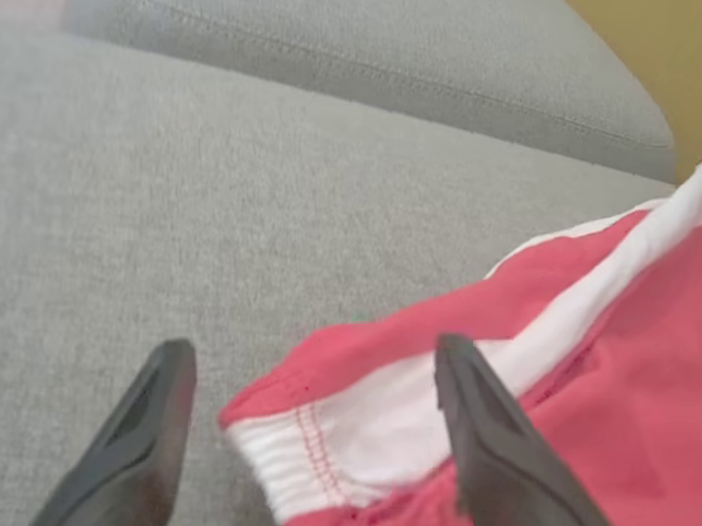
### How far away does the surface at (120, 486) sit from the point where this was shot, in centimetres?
7 cm

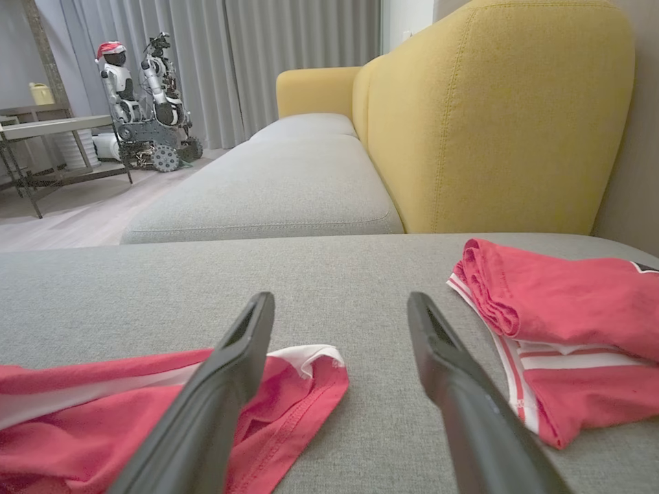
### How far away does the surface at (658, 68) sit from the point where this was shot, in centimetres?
46 cm

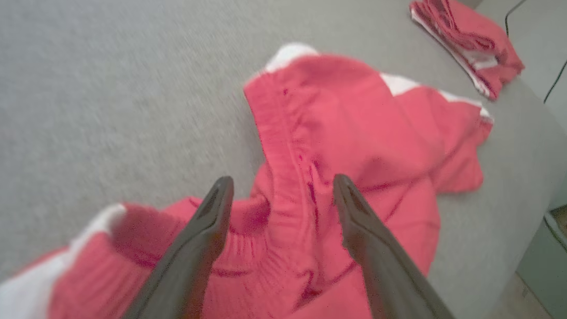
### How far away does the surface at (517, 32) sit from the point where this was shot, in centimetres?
70 cm

